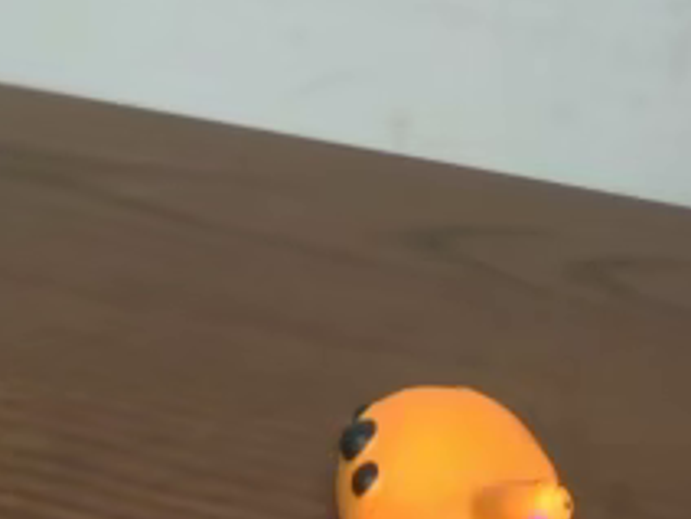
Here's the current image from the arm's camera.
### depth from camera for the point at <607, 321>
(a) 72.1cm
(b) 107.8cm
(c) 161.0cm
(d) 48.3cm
d

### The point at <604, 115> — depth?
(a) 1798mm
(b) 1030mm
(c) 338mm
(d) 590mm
d

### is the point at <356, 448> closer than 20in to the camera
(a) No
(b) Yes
b

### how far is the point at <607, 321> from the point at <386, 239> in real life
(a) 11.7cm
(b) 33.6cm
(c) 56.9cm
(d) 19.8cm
a

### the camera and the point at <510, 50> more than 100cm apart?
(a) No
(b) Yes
a

